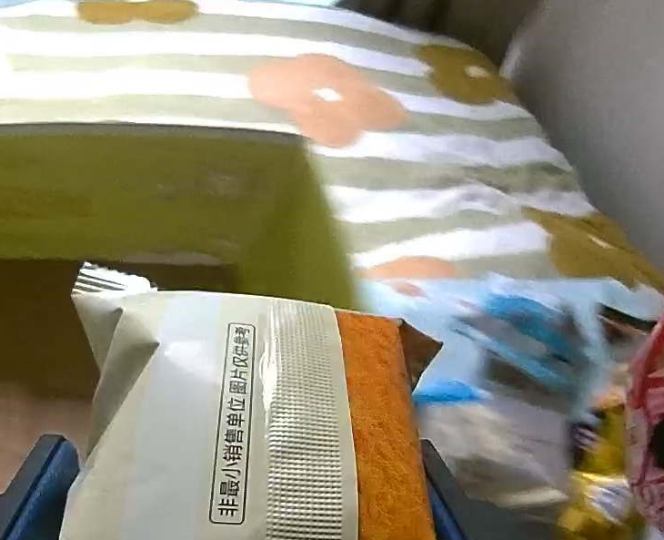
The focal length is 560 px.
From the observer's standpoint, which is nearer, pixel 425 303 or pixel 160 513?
pixel 160 513

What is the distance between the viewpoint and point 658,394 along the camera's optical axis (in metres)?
0.148

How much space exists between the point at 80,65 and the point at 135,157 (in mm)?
708

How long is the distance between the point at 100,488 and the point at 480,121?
110.5 centimetres

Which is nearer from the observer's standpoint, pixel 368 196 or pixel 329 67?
pixel 368 196

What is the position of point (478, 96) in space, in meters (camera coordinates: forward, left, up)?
(1.139, -0.323, 0.370)

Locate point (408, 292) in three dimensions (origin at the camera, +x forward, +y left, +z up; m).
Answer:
(0.493, -0.068, -0.019)

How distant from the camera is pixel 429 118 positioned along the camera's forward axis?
1.037 meters

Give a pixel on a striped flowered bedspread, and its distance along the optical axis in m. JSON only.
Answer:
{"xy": [145, 74], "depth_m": 0.912}

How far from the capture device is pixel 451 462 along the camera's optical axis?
0.301 meters

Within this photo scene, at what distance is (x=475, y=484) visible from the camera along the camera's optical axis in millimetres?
307

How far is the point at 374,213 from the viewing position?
2.735 feet

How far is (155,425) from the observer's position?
0.086 meters

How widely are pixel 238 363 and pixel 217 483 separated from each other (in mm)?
25

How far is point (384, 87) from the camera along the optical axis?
1066 mm

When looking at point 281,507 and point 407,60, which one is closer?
point 281,507

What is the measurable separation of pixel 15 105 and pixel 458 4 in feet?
3.740

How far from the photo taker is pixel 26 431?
1.002ft
